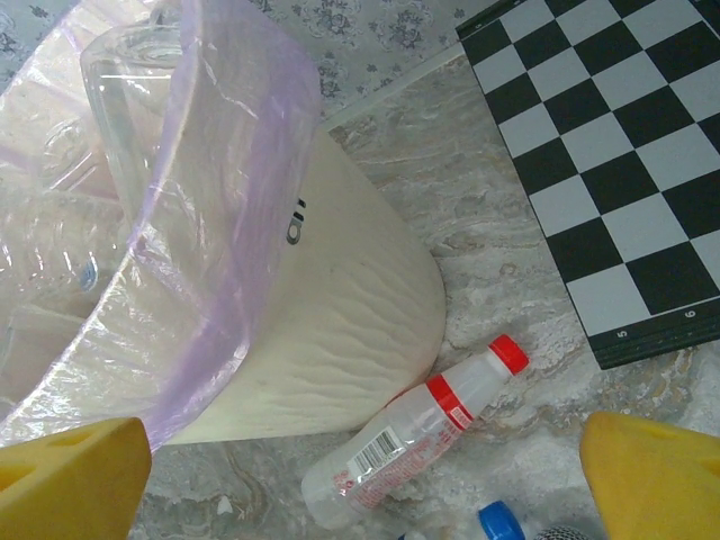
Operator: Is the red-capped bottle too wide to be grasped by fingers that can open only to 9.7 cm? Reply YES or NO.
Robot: NO
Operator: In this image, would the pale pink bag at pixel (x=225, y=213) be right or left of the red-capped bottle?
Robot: Left
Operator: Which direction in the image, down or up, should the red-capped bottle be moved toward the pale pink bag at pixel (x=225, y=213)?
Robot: Up
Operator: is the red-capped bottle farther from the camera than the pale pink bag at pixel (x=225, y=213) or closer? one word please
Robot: Farther
